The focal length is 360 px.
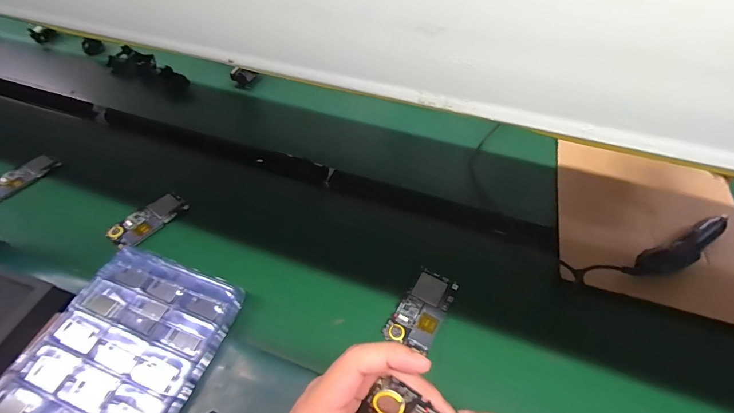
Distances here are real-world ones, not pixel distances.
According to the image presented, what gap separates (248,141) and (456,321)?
30.85 inches

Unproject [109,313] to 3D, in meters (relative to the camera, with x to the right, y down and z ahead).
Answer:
(-0.346, 0.144, 0.479)

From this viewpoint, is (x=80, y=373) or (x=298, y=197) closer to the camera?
(x=80, y=373)

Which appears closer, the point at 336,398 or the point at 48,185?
the point at 336,398

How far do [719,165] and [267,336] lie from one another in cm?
51.5

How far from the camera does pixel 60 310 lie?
477mm

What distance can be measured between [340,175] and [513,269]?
1.170ft

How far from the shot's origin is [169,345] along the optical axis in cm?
45.0

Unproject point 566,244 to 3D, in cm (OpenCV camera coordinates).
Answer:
(31.7, 6.1, 56.7)

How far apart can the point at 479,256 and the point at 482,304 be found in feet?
0.284

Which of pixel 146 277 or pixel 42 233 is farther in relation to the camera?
pixel 42 233

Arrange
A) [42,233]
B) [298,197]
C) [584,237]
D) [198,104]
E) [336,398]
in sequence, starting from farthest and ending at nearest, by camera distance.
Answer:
1. [198,104]
2. [42,233]
3. [298,197]
4. [584,237]
5. [336,398]

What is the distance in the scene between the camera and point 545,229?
0.619 metres

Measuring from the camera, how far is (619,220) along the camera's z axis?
601mm

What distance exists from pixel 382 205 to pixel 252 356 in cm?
32.4

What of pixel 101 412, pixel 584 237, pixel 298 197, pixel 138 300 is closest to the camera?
pixel 101 412

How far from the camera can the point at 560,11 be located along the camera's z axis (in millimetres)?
581

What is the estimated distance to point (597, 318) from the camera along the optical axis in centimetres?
56.0

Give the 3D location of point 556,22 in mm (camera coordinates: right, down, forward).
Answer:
(311, -304, 586)

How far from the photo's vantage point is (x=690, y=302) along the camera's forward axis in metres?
0.488

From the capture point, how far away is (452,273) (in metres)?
0.664

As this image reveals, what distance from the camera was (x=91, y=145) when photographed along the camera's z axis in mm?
771

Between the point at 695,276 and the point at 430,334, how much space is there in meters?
0.395
